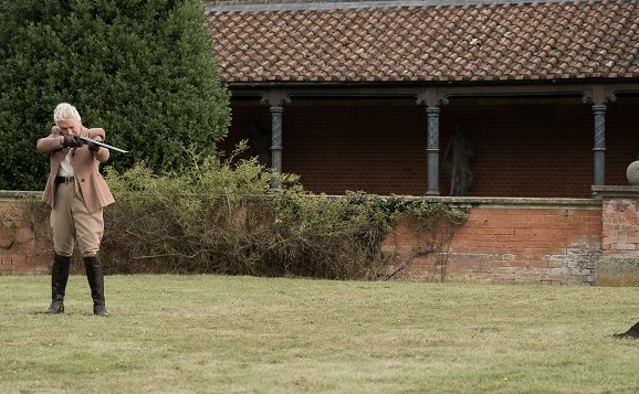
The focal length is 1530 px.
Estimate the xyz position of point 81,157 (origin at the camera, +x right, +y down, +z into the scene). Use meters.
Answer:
(-1.77, -0.30, 11.40)

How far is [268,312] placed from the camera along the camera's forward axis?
40.2ft

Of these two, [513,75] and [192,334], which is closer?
[192,334]

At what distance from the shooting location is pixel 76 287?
15.0m

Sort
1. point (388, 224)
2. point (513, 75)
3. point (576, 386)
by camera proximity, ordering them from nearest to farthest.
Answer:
point (576, 386)
point (388, 224)
point (513, 75)

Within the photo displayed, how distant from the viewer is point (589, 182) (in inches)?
992

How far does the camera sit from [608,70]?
904 inches

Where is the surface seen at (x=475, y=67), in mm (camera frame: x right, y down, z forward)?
(2421, -2002, 23647)

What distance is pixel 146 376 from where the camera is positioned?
8.56 m

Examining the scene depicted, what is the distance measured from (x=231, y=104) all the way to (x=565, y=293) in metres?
12.6

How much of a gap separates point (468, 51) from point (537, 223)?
7473 mm

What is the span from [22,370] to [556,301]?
616 centimetres

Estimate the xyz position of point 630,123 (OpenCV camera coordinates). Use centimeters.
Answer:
(513, -122, 2515)

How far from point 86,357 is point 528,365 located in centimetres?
265

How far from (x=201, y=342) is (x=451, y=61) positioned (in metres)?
14.5

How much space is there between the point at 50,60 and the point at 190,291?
21.1ft

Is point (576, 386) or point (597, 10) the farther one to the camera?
point (597, 10)

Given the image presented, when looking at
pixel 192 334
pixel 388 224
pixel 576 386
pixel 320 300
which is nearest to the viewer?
pixel 576 386

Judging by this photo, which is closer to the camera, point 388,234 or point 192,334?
point 192,334

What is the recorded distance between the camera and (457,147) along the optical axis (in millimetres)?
25751

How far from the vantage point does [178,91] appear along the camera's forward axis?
19.9m

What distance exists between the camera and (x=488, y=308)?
12.8m

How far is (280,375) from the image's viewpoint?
8589 mm
